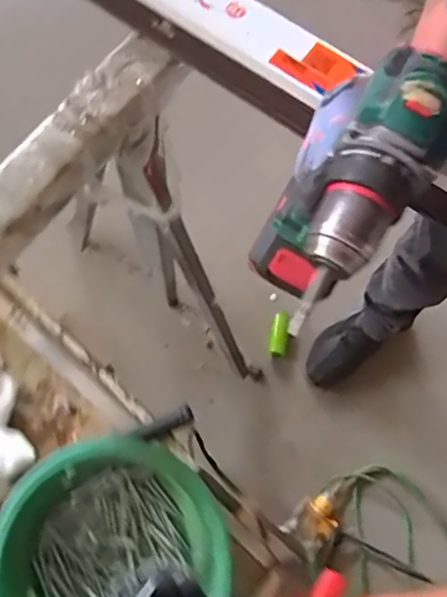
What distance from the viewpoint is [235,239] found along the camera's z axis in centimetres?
120.4

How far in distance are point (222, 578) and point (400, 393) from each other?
0.848 metres

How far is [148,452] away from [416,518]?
0.787 meters

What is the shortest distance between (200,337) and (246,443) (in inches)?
9.58

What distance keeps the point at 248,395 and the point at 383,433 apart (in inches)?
11.78

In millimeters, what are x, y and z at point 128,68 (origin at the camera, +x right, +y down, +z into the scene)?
(-90, -217, 534)

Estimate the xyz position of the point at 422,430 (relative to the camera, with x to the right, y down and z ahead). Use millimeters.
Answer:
(426, 281, 1270)

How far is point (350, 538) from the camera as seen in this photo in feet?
3.882

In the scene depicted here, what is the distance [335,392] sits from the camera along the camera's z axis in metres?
1.298

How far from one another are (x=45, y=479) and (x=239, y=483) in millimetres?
699

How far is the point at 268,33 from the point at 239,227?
0.721 m

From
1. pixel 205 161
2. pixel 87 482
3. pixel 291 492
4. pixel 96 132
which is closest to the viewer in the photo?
pixel 96 132

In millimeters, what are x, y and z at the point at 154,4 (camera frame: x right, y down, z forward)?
(-59, -251, 480)

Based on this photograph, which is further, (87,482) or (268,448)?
(268,448)

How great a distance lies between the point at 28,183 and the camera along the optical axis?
492 mm

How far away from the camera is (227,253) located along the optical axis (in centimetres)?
120.0

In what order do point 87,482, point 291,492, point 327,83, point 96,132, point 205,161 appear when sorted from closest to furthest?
point 327,83 < point 96,132 < point 87,482 < point 205,161 < point 291,492

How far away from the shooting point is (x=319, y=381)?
129.6 centimetres

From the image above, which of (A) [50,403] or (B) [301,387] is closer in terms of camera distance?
(A) [50,403]

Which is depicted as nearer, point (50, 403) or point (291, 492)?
point (50, 403)

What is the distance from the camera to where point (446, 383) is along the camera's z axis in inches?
51.12

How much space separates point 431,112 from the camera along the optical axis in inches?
11.93

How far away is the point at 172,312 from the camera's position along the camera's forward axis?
1.230 m
